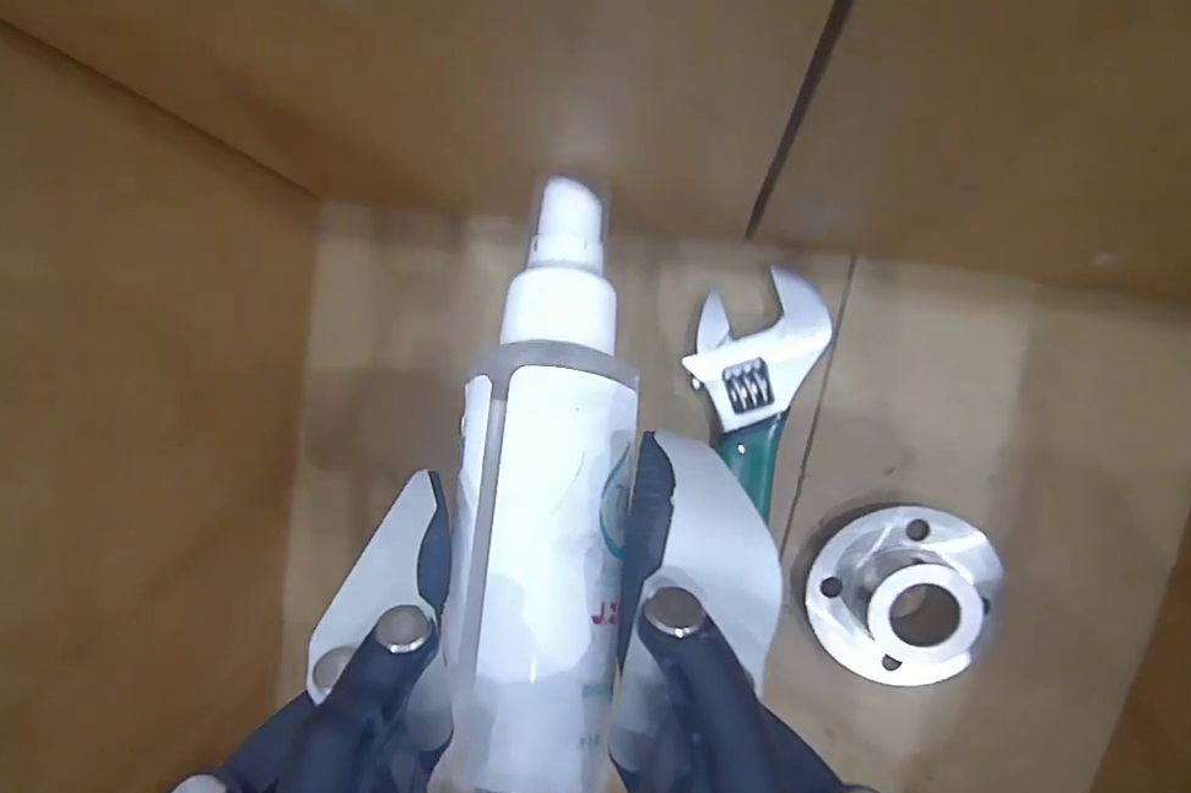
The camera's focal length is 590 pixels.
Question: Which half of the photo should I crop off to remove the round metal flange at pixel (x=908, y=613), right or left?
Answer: right

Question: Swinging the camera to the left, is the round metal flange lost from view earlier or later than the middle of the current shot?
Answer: earlier

